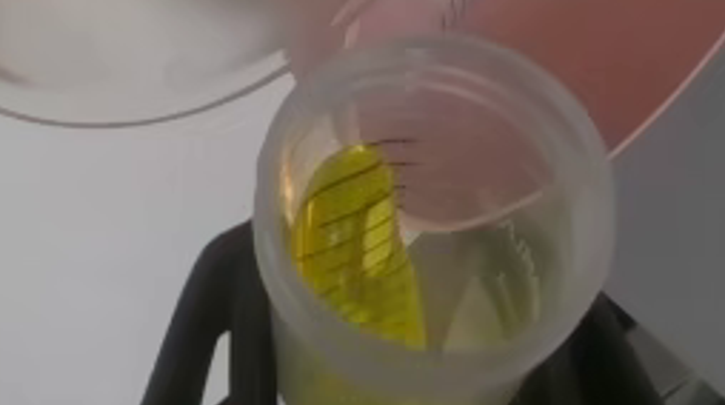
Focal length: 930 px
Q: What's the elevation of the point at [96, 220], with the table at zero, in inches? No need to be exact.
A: 0 in
